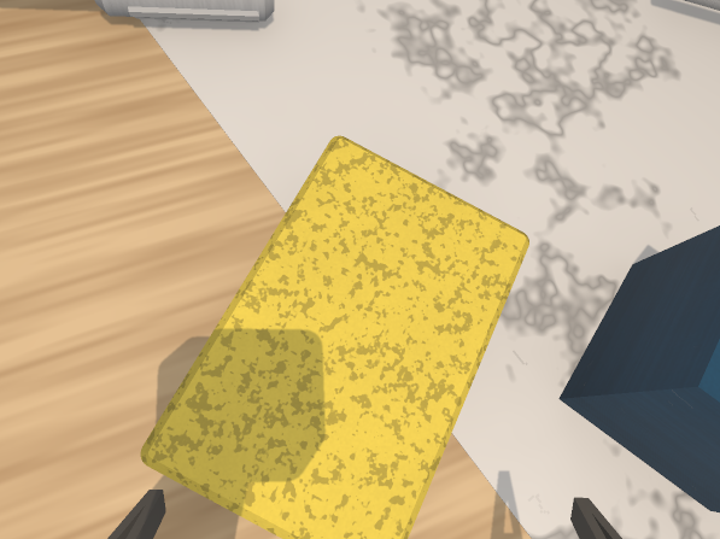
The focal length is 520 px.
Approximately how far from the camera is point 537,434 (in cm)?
15.0

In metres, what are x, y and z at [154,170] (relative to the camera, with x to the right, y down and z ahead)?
(-0.062, -0.030, 0.155)

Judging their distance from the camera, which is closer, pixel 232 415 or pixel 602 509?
pixel 232 415

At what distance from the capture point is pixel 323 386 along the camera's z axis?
11.7 cm

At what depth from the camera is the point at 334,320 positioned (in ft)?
0.401

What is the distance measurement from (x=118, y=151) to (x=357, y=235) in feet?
0.266

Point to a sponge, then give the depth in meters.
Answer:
(343, 358), 0.120 meters

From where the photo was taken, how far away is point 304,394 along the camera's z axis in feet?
0.381

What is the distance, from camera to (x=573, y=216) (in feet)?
0.566

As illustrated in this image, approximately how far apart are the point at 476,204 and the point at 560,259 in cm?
3.2

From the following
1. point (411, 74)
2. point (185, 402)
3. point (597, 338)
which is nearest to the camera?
point (185, 402)

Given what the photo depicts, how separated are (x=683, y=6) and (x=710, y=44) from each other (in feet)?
0.062

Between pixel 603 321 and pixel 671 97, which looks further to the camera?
pixel 671 97

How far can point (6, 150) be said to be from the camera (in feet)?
0.490

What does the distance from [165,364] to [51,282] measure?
0.039 metres

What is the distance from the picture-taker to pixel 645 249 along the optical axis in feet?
0.569

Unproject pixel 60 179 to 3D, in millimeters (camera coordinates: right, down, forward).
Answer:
(-87, -26, 150)

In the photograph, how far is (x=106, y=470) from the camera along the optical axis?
0.130m
